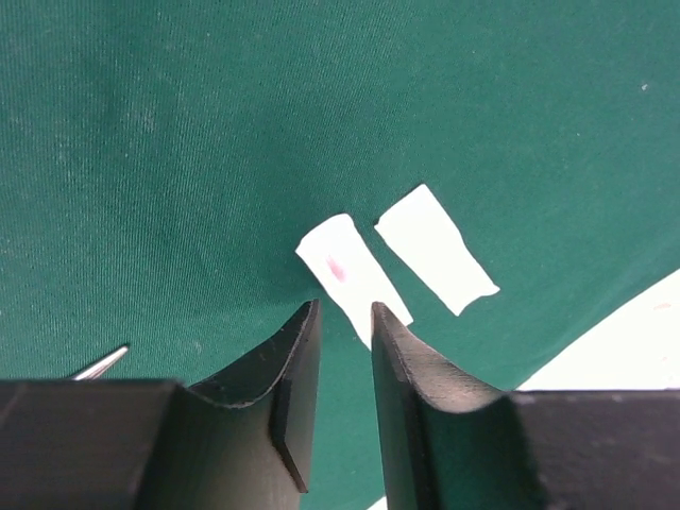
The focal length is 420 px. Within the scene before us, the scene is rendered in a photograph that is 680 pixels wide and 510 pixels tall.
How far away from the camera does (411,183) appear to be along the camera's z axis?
14.3 cm

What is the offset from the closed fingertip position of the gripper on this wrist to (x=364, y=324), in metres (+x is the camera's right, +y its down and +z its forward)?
(0.008, 0.009, 0.027)

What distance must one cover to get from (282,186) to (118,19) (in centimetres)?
5.7

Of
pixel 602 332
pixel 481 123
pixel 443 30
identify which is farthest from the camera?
pixel 602 332

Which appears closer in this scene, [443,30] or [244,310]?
[443,30]

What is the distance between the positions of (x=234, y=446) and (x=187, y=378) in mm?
125

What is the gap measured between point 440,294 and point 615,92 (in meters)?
0.099

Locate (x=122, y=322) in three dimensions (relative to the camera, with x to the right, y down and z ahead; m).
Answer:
(-0.076, 0.020, 0.139)

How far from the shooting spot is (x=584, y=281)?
0.689 feet

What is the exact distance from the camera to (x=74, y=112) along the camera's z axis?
100mm

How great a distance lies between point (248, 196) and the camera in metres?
0.127

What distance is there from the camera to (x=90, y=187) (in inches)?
4.39

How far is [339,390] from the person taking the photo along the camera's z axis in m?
0.199

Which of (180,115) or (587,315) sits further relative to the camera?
(587,315)

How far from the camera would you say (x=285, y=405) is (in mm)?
74

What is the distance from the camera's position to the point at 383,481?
0.906ft

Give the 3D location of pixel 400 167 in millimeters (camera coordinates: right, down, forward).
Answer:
(17, -31, 138)

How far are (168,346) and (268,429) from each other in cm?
10.6

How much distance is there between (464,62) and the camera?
0.124m

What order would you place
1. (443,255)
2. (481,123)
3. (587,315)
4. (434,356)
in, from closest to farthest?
1. (434,356)
2. (481,123)
3. (443,255)
4. (587,315)

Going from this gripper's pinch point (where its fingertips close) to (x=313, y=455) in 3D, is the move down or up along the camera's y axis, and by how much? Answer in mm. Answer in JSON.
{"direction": "down", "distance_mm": 88}

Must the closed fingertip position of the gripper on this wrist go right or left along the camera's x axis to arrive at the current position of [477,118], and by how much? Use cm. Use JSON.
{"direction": "right", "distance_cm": 4.4}

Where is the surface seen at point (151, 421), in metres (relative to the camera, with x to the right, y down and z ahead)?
(-0.015, 0.012, 0.032)

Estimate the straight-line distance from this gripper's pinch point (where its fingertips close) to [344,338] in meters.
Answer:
0.032

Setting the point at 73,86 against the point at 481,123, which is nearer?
the point at 73,86

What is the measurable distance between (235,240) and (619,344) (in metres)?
0.264
